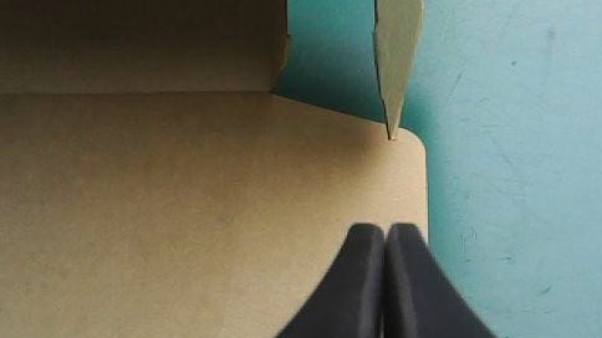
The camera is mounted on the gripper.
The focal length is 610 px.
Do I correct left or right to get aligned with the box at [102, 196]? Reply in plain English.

Left, judging by the image.

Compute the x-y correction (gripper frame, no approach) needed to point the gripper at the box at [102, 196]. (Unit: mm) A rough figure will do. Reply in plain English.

It's 151 mm left and 92 mm down.

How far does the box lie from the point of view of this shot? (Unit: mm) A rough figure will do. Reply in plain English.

Around 336 mm.

